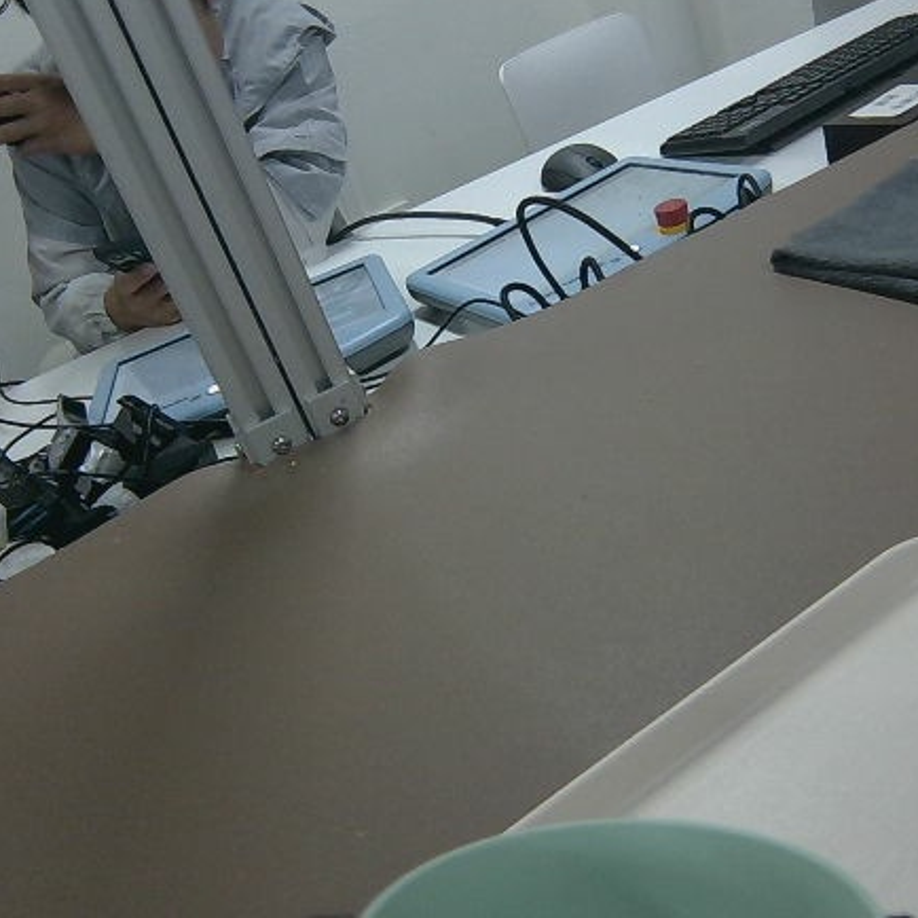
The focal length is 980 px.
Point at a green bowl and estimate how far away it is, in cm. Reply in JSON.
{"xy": [618, 866], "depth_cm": 23.3}
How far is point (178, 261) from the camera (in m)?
0.465
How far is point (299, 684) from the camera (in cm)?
36.0
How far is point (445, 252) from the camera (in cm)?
106.3
